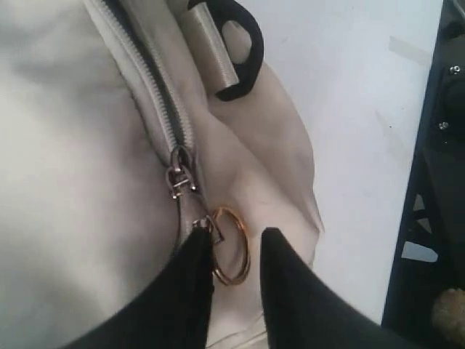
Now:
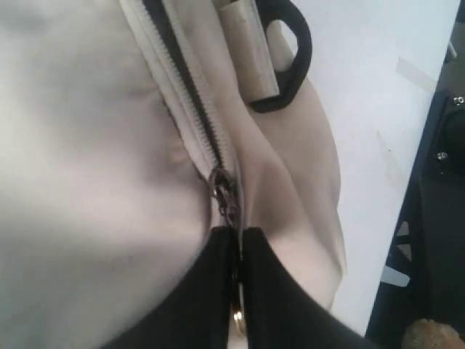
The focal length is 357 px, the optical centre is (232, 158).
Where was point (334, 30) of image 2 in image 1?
[321, 21]
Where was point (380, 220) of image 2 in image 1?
[388, 194]
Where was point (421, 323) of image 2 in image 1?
[448, 294]
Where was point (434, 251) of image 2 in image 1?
[449, 219]
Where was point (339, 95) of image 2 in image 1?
[333, 81]
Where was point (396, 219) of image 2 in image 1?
[404, 191]
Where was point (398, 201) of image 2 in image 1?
[404, 174]
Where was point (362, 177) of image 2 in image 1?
[365, 156]
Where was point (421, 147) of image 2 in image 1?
[423, 120]
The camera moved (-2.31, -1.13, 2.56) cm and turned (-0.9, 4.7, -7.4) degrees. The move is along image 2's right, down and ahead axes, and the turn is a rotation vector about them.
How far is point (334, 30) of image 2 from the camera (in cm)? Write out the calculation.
Match in image 1: (321, 21)
Lens distortion: small
Corrected for the turn = (321, 21) rotated by (0.9, -4.7, 7.4) degrees = (308, 28)
Shift in x = 308 - 334 = -26 px
Pixels from centre = 308 - 232 = 76 px
Depth = (focal length × move right - pixels from centre × move ahead) / shift = (357 × (-2.31) - 76 × 2.56) / (-26) = (-824.67 - 194.56) / (-26) = -1019.23 / (-26) = 39.2 cm
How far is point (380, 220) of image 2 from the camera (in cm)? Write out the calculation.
Match in image 1: (388, 194)
Lens distortion: small
Corrected for the turn = (388, 194) rotated by (0.9, -4.7, 7.4) degrees = (349, 205)
Shift in x = 349 - 380 = -31 px
Pixels from centre = 349 - 232 = 117 px
Depth = (focal length × move right - pixels from centre × move ahead) / shift = (357 × (-2.31) - 117 × 2.56) / (-31) = (-824.67 - 299.52) / (-31) = -1124.19 / (-31) = 36.3 cm
